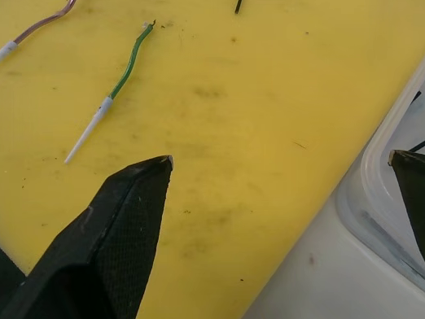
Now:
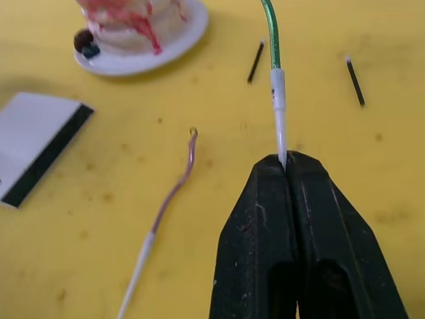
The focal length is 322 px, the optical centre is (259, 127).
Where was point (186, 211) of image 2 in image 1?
[52, 37]
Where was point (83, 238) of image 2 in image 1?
out of view
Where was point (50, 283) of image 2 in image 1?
out of view
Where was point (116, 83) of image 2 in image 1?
out of view
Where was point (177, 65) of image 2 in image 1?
out of view
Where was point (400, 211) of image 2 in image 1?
[216, 92]
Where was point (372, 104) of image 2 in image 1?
[244, 16]
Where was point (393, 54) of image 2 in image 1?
out of view
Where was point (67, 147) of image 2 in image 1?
out of view
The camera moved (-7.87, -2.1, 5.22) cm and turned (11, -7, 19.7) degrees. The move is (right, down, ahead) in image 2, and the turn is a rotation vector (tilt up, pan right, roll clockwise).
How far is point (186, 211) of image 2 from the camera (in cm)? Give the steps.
In image 1: (52, 37)
Lens distortion: small
With the camera's turn undone = (52, 37) rotated by (-11, 7, -19.7) degrees = (99, 165)
Parallax in x = 99 - 186 = -87 px
Pixels from centre = 99 - 259 = -160 px
Depth = (focal length * move right - pixels from centre * move ahead) / parallax = (322 * (-7.87) - (-160) * 5.22) / (-87) = (-2534.14 - (-835.2)) / (-87) = -1698.94 / (-87) = 19.5 cm
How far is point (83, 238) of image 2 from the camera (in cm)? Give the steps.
In image 1: out of view, so can't triangulate
Depth by eye ≈ 18.7 cm
